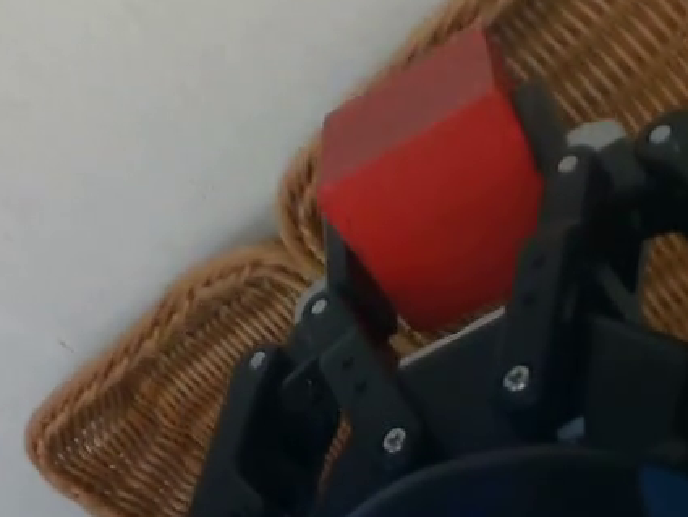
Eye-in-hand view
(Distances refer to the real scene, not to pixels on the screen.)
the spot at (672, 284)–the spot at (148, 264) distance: 24.2 cm.
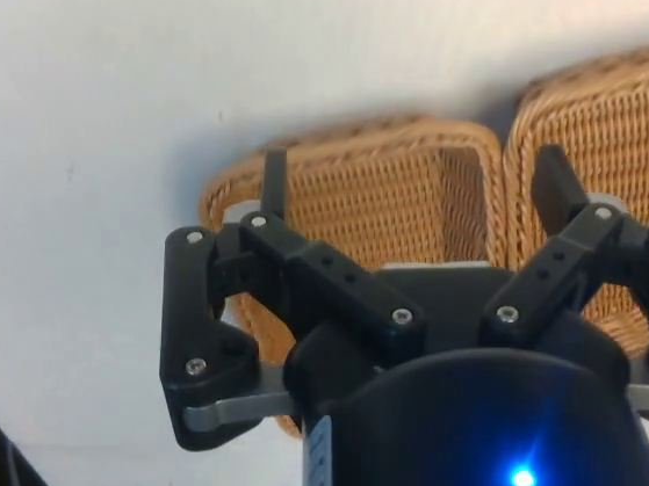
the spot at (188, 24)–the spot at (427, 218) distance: 22.4 cm.
